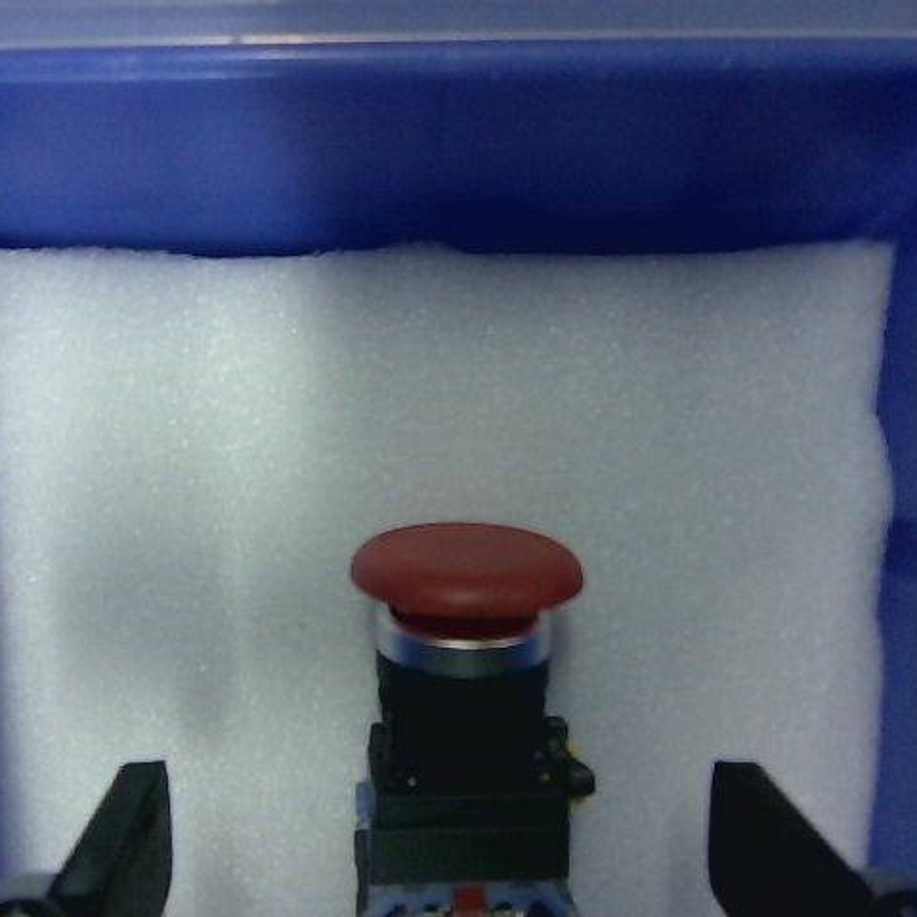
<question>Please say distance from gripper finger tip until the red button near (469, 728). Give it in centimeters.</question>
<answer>2cm</answer>
